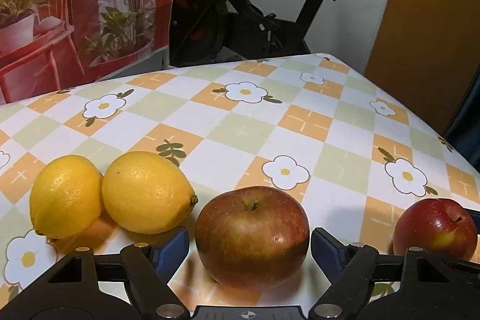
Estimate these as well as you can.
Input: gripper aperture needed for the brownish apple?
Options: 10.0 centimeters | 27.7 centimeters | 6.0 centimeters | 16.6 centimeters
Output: 6.0 centimeters
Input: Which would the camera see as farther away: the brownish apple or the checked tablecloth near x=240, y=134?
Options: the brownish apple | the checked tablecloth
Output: the checked tablecloth
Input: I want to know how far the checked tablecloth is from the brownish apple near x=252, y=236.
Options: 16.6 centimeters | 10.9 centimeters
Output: 16.6 centimeters
